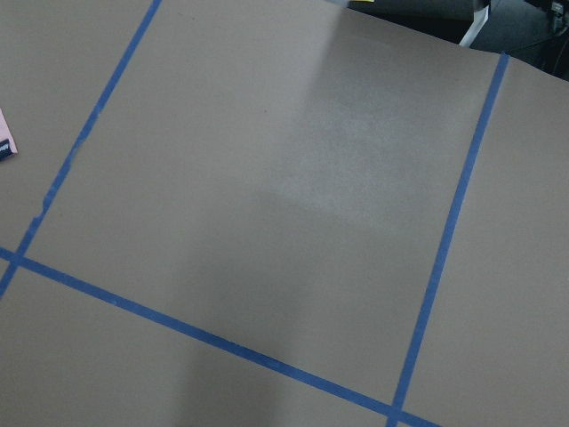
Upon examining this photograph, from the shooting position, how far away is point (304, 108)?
461 millimetres

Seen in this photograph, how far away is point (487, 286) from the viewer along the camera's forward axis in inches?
16.31

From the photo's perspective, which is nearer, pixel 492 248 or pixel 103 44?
pixel 492 248

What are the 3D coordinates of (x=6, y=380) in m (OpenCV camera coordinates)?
(-0.267, 0.161, 0.391)

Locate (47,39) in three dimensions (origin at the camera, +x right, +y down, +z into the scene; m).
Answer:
(-0.279, -0.203, 0.481)

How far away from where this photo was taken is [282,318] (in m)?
0.406

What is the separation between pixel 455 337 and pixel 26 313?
0.424 metres

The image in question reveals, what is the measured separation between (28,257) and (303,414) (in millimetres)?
316

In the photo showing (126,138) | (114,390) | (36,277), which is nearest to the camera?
(114,390)

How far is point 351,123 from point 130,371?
0.342 metres

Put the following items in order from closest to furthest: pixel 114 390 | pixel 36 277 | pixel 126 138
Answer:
pixel 114 390
pixel 36 277
pixel 126 138

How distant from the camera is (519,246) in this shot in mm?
424

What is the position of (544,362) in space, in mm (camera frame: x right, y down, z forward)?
(251, 146, 397)

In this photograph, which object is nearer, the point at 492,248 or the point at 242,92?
the point at 492,248

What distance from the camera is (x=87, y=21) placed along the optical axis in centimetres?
48.6

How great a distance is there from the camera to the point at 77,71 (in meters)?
0.471

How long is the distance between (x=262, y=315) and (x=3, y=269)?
0.880 ft

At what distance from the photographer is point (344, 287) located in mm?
414

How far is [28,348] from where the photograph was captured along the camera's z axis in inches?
15.68

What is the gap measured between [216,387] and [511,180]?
1.220 ft

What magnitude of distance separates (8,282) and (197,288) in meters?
0.191

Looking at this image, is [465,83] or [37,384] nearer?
[37,384]

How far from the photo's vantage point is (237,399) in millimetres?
388
